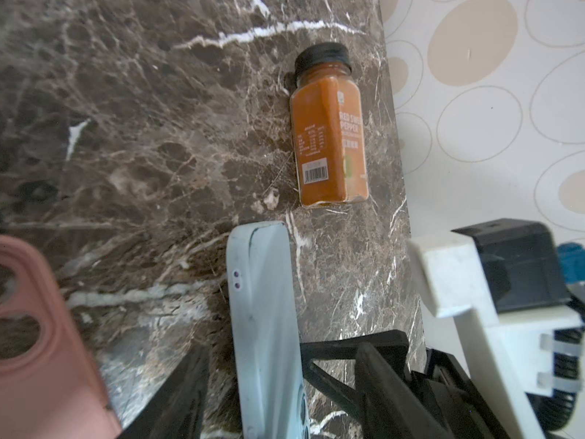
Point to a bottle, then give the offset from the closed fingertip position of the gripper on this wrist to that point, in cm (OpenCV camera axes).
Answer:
(329, 129), offset (3.1, -10.9, 7.7)

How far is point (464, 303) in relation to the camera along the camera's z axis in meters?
0.10

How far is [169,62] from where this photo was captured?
12.3cm

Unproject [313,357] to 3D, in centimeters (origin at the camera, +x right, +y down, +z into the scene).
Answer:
(1.4, 8.9, 17.0)

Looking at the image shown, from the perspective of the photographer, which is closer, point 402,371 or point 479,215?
point 402,371

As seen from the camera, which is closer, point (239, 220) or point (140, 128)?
point (140, 128)

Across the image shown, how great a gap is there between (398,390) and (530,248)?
72 mm

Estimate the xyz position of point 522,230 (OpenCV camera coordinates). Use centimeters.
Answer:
(8.6, 0.4, 9.7)

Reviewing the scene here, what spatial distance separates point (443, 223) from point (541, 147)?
0.16m

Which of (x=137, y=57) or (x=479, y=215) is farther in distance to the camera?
(x=479, y=215)

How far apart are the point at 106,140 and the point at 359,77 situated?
0.933 ft

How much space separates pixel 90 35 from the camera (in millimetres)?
98

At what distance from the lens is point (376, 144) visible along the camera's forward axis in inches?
12.85

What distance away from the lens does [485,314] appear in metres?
0.10

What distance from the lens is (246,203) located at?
15.7 cm

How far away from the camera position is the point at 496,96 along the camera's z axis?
37.5cm

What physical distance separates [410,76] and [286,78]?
1.105ft

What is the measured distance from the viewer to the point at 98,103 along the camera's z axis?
0.10 m
